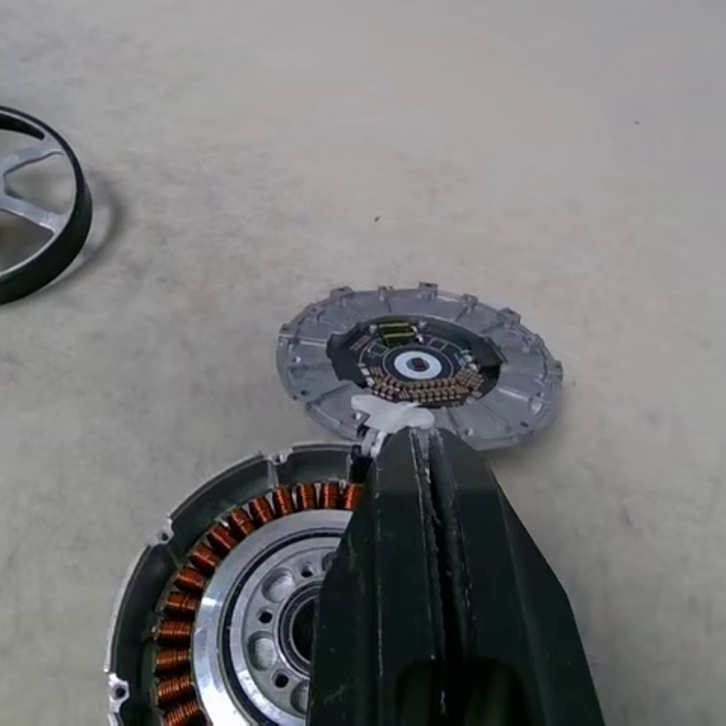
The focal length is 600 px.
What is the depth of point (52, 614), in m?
0.12
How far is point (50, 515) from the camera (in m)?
0.13
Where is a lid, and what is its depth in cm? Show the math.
Pixel: (457, 356)
Opposite edges: (277, 352), (562, 375)
Span in the image = sqrt((562 - 277)**2 + (375 - 352)**2) = 286 px
Real span ~ 7.3 cm
Depth = focal length * real span / span in the image = 600 * 7.3 / 286 = 15.3 cm
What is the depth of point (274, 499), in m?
0.12
